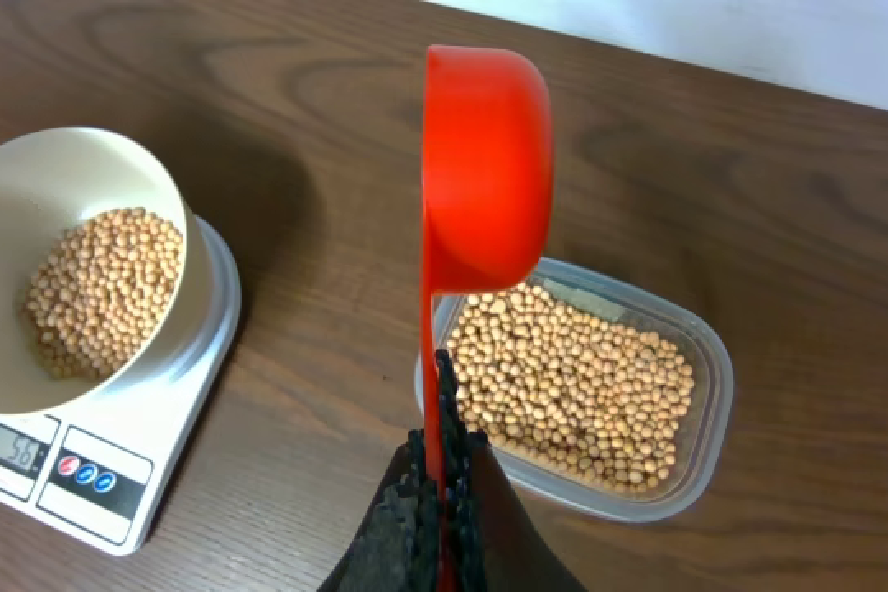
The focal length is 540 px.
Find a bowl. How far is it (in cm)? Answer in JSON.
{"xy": [68, 173], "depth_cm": 33.6}
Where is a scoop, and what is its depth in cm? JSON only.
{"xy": [485, 138], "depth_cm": 10.8}
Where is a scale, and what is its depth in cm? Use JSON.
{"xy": [76, 466], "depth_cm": 34.2}
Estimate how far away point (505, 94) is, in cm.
11.2
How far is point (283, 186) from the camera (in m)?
0.41
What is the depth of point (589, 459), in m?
0.30
